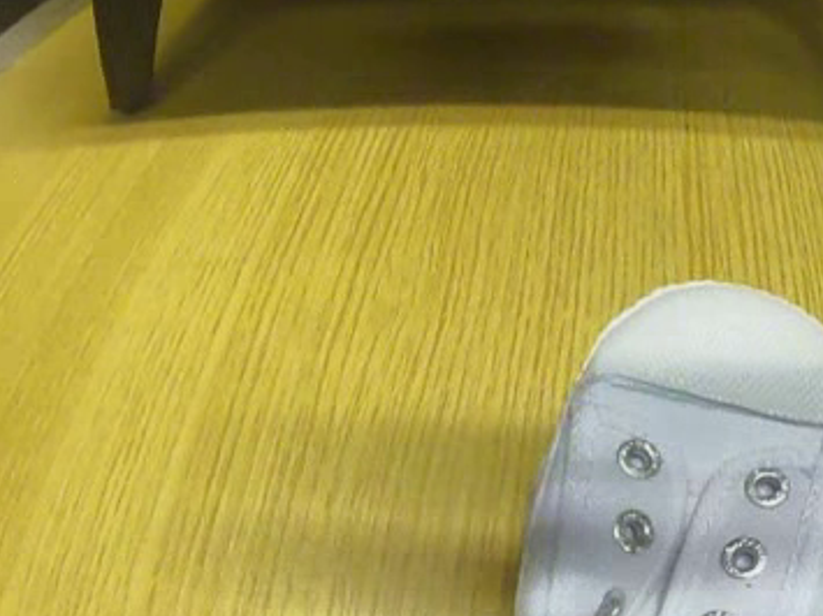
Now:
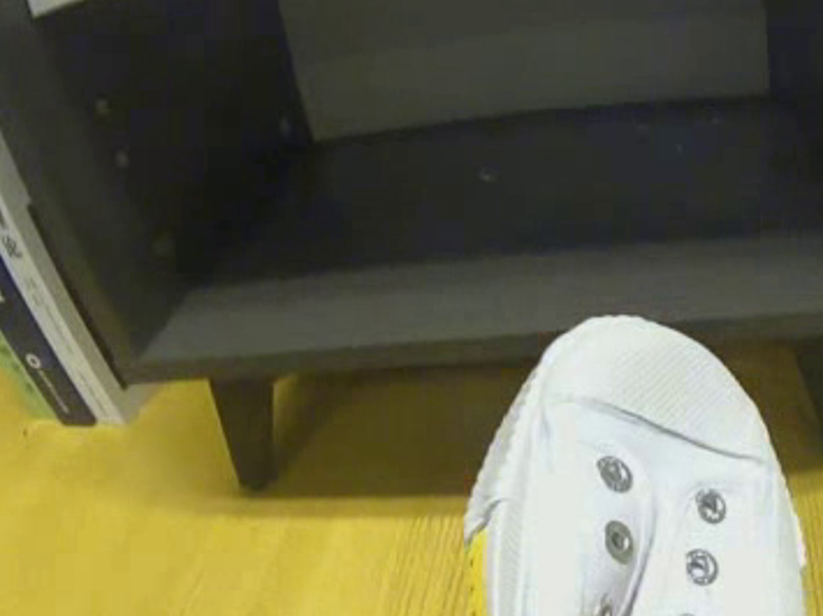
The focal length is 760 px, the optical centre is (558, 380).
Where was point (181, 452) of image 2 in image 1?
[51, 91]
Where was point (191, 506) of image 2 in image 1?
[47, 142]
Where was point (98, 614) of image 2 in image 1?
out of view
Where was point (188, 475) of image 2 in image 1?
[53, 113]
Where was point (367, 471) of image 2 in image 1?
[272, 83]
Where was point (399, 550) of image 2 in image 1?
[303, 161]
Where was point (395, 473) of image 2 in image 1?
[308, 84]
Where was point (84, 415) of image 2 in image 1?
out of view
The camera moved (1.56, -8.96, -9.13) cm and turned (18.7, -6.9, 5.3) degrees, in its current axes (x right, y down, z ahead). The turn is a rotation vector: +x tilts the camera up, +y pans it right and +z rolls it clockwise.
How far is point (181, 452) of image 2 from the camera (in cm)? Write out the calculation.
Match in image 1: (51, 91)
Lens distortion: too large to triangulate
Depth by eye ≈ 43.7 cm
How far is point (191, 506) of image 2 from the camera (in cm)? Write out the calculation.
Match in image 1: (47, 142)
Lens distortion: too large to triangulate
Depth by eye ≈ 40.1 cm
